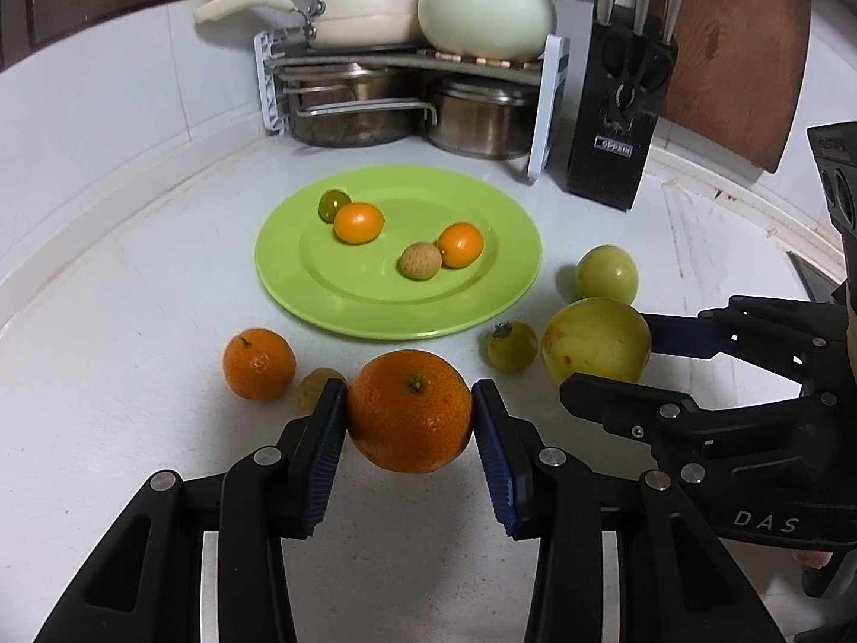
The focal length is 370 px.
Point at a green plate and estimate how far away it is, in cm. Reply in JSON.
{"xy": [349, 290], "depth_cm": 24.6}
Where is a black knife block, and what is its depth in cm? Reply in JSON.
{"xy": [628, 67], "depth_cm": 24.5}
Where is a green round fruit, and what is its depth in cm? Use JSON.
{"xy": [606, 271], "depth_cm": 21.7}
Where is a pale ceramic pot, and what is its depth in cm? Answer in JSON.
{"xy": [487, 3], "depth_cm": 26.2}
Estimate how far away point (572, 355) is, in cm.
13.5
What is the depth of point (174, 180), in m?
0.39
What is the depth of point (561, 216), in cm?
33.6
